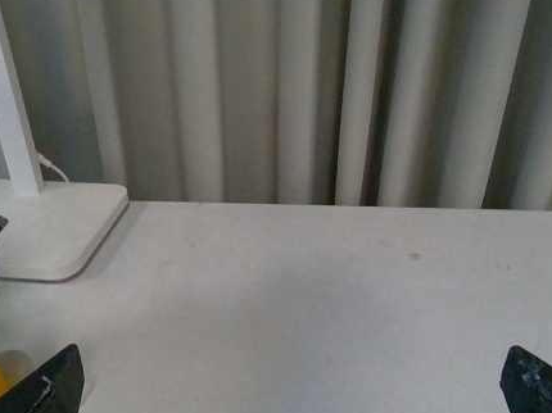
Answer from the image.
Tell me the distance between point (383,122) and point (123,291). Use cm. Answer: 32.4 cm.
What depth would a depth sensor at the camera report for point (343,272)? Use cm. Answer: 43.1 cm.
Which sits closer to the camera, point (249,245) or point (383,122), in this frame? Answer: Point (249,245).
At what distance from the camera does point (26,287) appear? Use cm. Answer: 40.0 cm.
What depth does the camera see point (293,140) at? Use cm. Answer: 55.0 cm.
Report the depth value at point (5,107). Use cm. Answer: 46.5 cm.
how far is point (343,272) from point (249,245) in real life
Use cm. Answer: 9.0 cm.
